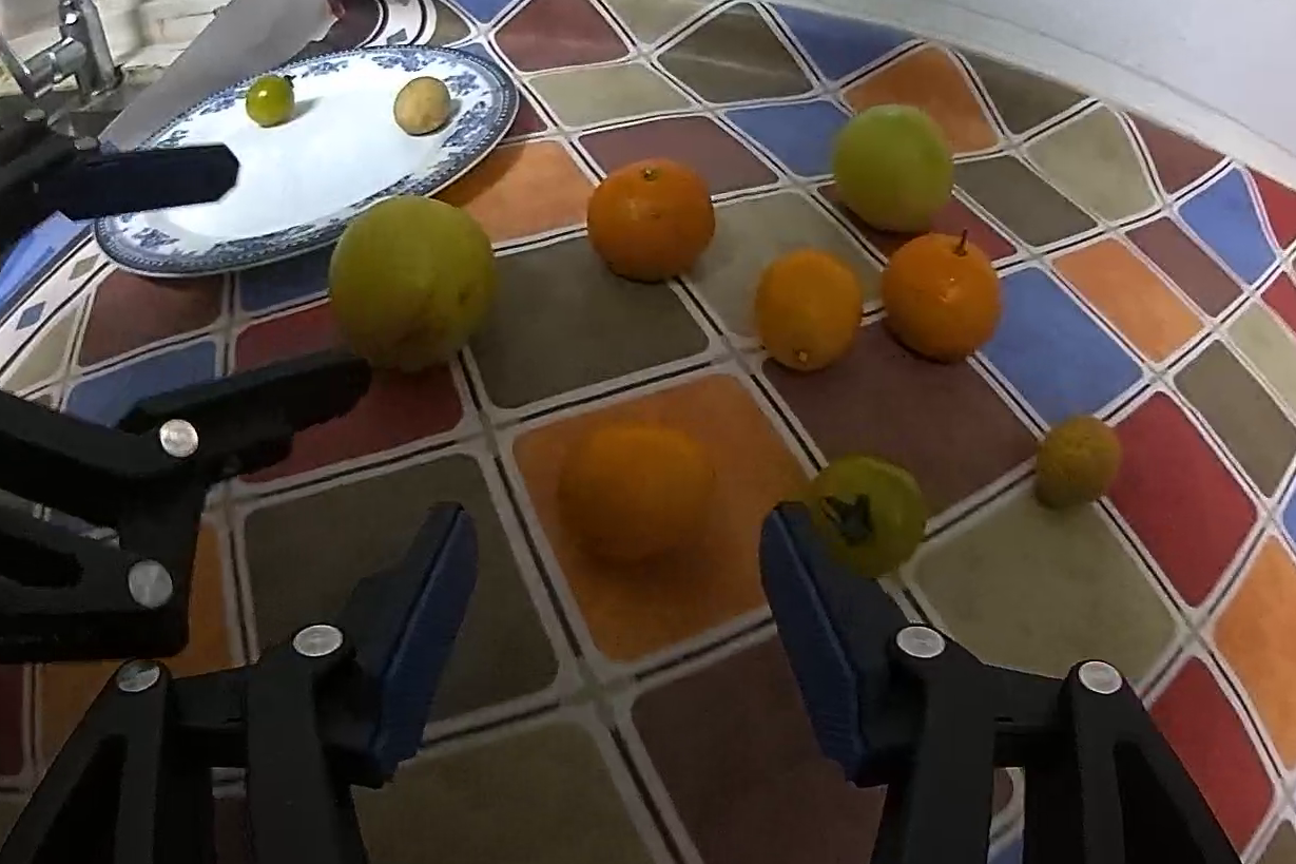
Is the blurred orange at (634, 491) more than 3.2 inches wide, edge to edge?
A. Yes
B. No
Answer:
B
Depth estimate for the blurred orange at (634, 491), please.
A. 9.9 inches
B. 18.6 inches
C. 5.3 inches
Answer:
C
